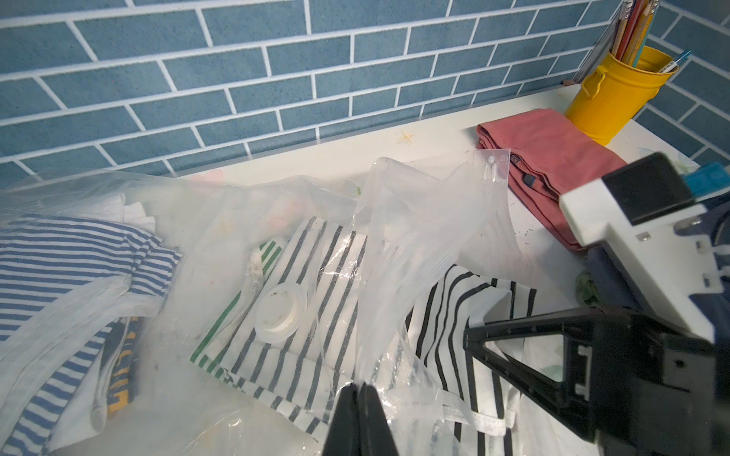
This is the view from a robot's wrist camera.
Prompt: What's the depth of point (326, 426) in this frame? [inches] No need to be exact. Answer in JSON.
Response: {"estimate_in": 8}

Prompt: What's the distance from my viewpoint to point (507, 67)? [inches] No need to be exact. Answer in JSON.
Response: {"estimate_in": 20}

Prompt: Can you tell if point (194, 340) is more than 17 inches away from the camera? Answer in JSON.
Response: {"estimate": false}

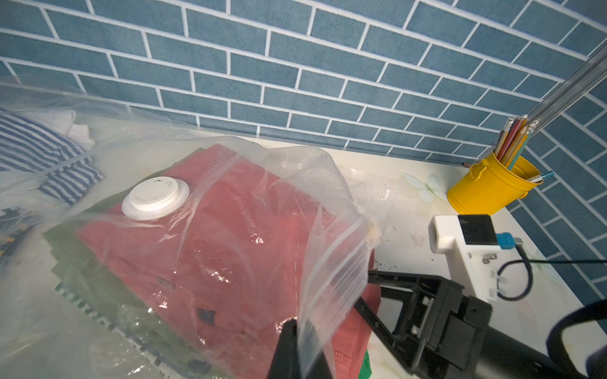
Prompt: What's the depth of the white valve at (156, 198) in this frame? [inches] No need to be exact. Answer in JSON.
Response: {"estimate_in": 8}

Prompt: What's the distance from my viewpoint to point (50, 89)? [inches] No need to be exact. Answer in JSON.
Response: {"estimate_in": 14}

Prompt: Can you tell if point (188, 206) is more than 5 inches away from the camera? Answer in JSON.
Response: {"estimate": true}

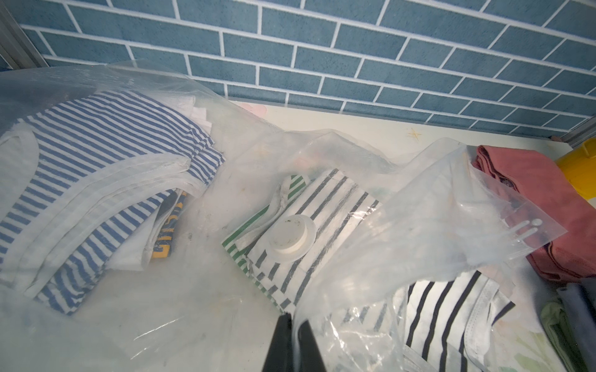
Prompt: What's the depth of point (157, 175) in this frame? [inches] No need to be exact. Answer in JSON.
Response: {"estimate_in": 10}

Prompt: What's the distance from my viewpoint to the blue-and-white striped garment at (96, 145)? [inches] No need to be exact. Answer in JSON.
Response: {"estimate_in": 10}

Prompt: Can you tell if point (113, 170) is more than 20 inches away from the camera? Answer in JSON.
Response: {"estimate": false}

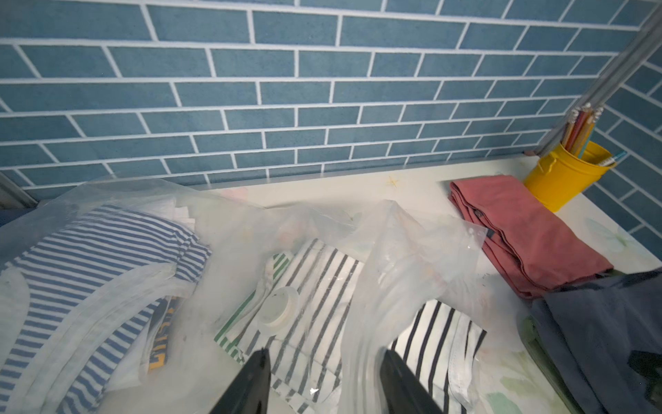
Prompt: What's the depth of the blue striped shirt at (90, 251) in this frame? [inches] No need to be exact. Answer in JSON.
Response: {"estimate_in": 13}

Prompt: What's the distance from my viewpoint to point (84, 372)? [inches] No need to be exact. Answer in JSON.
Response: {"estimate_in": 10}

Prompt: Can you tell if point (494, 53) is more than 30 inches away from the camera? Answer in JSON.
Response: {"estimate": false}

